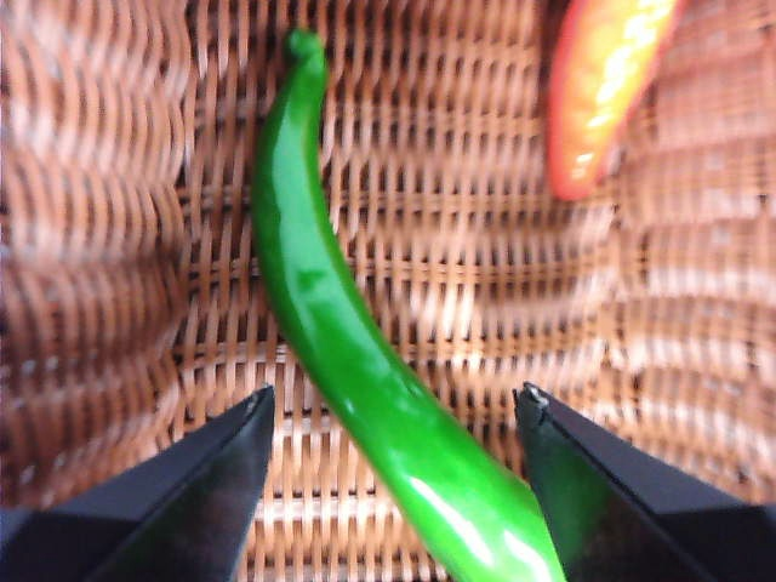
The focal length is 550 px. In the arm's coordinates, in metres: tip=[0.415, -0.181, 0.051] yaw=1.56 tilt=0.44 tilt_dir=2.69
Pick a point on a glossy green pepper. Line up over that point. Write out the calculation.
Glossy green pepper: at (365, 377)
Going straight down, the gripper lands at: (396, 402)
Error right in the picture ≈ -0.007 m
Error up in the picture ≈ 0.006 m
Picture right, in the arm's axes = (cos(yaw), sin(yaw)) = (cos(1.56), sin(1.56)) = (0.011, 1.000)
Picture up, in the arm's axes = (-sin(yaw), cos(yaw)) = (-1.000, 0.011)
Move = error right × picture right + error up × picture up = -0.007 × (0.011, 1.000) + 0.006 × (-1.000, 0.011) = (-0.006, -0.007) m
Target = tip + move = (0.415, -0.181) + (-0.006, -0.007) = (0.409, -0.188) m
Distance to move = √((-0.006)² + (-0.007)²) = 0.009 m
Already lined up (within 0.02 m)? 0.009 < 0.02, so yes
